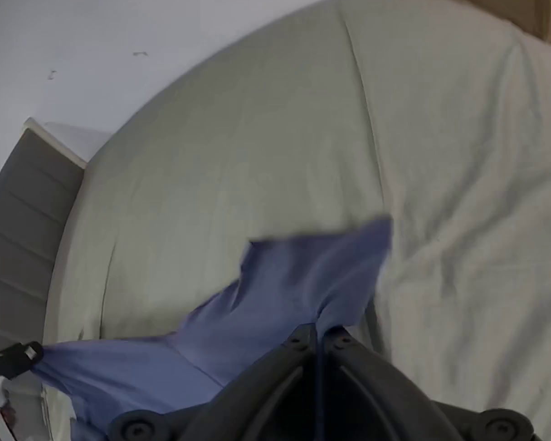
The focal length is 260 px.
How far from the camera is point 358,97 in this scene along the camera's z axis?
1.096 ft

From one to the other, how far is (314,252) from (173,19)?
880 millimetres

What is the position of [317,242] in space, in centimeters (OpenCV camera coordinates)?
(4.4, 2.3, 26.5)

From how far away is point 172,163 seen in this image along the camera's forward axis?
0.501m

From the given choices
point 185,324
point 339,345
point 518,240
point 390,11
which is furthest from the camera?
point 390,11

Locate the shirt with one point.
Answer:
[320,273]

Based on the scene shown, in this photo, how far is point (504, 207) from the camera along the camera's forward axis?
18.2cm

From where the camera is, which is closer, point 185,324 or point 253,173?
point 185,324

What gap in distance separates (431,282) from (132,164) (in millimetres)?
715

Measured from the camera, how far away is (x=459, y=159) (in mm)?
225

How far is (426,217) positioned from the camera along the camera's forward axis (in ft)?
0.724

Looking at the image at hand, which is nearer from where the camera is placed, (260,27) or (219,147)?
(219,147)

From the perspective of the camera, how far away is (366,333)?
20.6cm

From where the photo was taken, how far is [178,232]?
39.2 centimetres

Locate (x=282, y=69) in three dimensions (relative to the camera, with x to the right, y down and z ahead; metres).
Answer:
(0.006, -0.312, 0.475)

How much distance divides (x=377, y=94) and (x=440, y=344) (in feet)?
1.069

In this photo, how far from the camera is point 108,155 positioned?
33.18 inches

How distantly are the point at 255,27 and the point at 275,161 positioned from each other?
0.675 m
